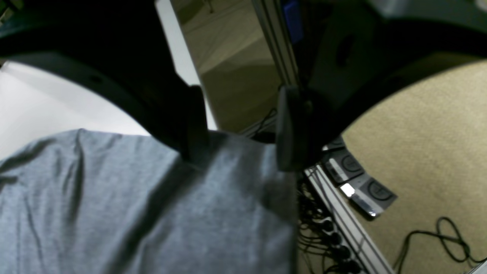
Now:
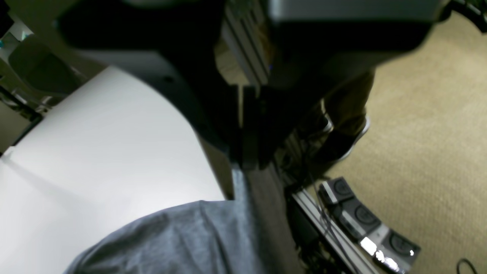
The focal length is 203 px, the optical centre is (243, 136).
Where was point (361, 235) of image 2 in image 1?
[343, 180]
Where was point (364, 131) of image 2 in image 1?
hidden
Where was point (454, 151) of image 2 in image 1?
[456, 113]
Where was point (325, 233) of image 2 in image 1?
[309, 175]
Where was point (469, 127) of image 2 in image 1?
[477, 92]
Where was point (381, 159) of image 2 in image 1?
[380, 115]
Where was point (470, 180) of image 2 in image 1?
[465, 143]
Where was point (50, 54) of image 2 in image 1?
out of view
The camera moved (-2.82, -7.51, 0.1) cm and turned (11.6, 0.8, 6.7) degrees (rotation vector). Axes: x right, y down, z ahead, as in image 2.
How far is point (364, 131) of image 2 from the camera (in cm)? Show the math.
Match in image 1: hidden, so can't triangulate
Depth: about 96.6 cm
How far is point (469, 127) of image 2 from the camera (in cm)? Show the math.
Match in image 1: (477, 92)
Lens distortion: too large to triangulate
Depth: about 79.3 cm
